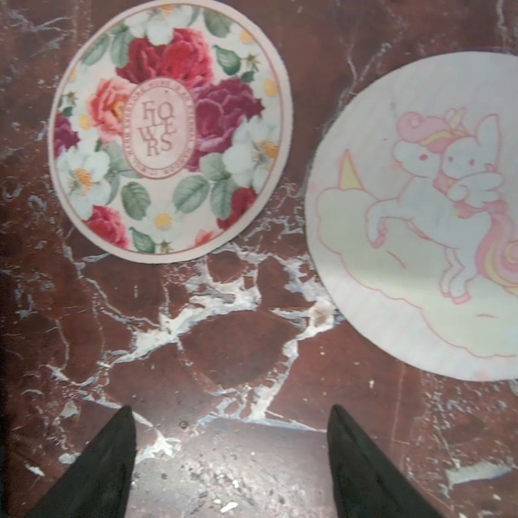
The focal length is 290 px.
the round rose-printed coaster at (171, 119) depth along approach from the jaw tips	160 millimetres
horizontal and vertical fingertip correction for the round rose-printed coaster at (171, 119)	42 millimetres left and 76 millimetres up
